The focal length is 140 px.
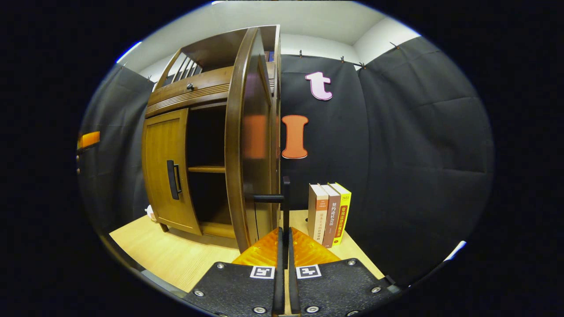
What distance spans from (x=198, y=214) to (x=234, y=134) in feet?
1.789

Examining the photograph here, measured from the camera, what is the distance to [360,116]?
0.925m

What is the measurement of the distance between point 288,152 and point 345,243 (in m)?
0.715

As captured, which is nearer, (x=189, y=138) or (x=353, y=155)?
(x=189, y=138)

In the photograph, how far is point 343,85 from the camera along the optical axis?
3.039 feet

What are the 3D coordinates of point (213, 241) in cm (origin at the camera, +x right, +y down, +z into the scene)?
(-33.5, 42.9, 50.8)

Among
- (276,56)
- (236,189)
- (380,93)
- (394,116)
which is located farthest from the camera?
(380,93)

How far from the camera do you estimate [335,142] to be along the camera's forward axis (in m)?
0.946

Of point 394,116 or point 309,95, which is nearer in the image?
point 394,116

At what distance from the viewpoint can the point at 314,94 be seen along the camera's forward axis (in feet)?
3.053

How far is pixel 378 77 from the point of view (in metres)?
0.738

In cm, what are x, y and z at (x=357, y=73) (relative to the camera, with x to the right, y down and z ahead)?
(67.7, -92.2, 92.1)

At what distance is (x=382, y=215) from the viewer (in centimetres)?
72.7

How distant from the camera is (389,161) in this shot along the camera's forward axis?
0.741 metres

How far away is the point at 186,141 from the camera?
1.303 ft

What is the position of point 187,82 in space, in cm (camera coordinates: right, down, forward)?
(-37.7, -35.3, 36.4)

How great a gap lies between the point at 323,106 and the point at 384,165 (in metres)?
0.646

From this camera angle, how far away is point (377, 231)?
2.389ft

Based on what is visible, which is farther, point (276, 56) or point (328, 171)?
point (328, 171)

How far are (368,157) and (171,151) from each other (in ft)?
3.871

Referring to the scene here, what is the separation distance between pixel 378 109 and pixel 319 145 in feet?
1.898

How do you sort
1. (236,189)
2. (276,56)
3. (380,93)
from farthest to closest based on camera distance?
(380,93)
(276,56)
(236,189)

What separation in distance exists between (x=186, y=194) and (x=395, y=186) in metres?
1.090
